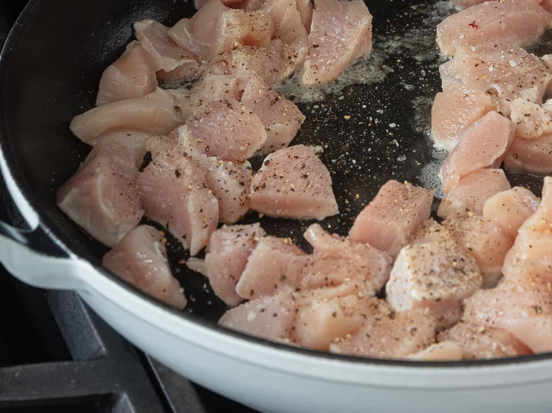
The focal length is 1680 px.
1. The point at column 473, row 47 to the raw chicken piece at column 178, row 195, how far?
142mm
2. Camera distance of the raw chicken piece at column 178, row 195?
604mm
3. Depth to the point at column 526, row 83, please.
657mm
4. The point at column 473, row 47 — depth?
673mm
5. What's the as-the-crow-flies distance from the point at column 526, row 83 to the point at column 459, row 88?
27mm
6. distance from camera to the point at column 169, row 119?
643mm
